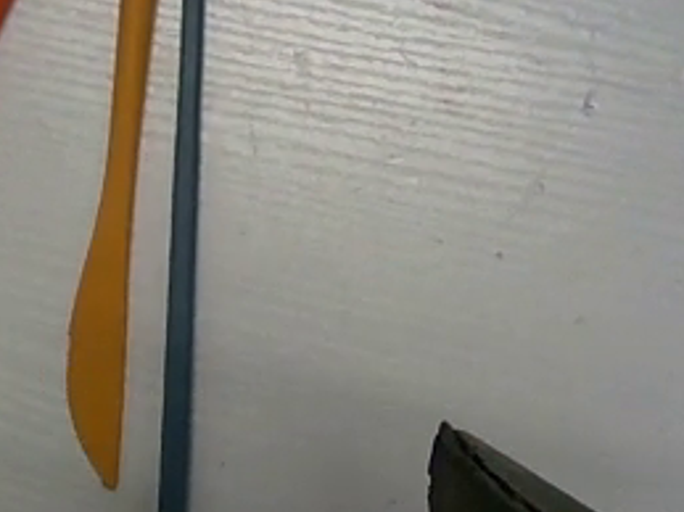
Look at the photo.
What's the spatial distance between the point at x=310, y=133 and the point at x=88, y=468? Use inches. 3.7 in
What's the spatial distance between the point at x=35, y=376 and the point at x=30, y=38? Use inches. 3.1 in
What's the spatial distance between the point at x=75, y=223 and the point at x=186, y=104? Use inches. 1.5 in
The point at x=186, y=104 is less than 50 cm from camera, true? yes
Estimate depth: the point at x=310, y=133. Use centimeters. 24.0 cm
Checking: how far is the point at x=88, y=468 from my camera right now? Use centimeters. 24.1 cm
